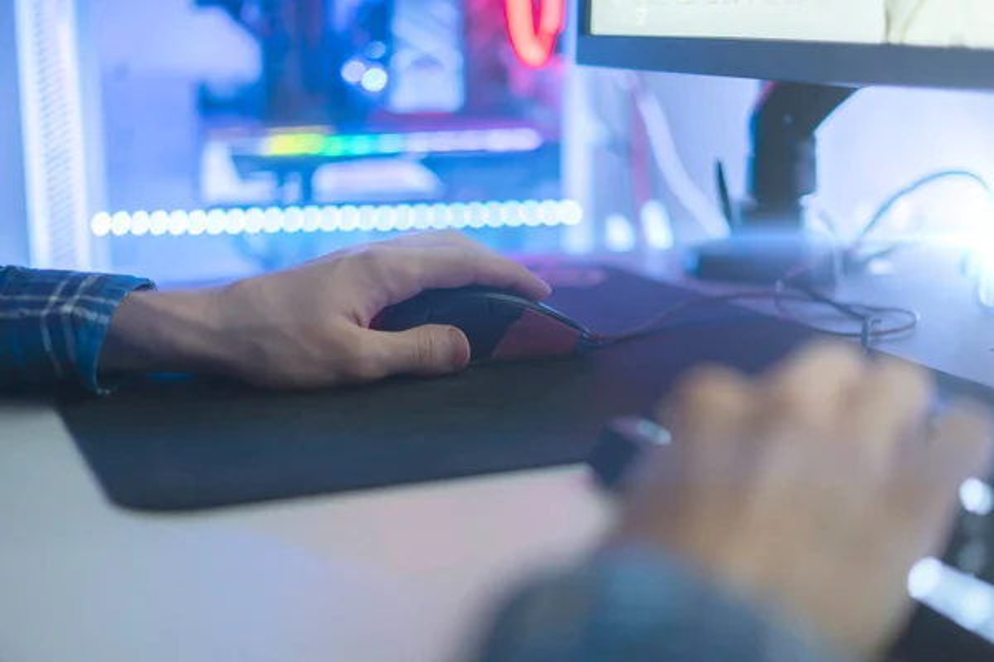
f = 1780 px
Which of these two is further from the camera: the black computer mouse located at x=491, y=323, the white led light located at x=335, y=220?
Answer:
Farther: the white led light
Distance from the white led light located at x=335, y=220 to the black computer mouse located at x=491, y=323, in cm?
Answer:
That's roughly 52.7 centimetres.
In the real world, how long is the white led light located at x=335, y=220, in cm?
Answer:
38.2 centimetres, roughly.
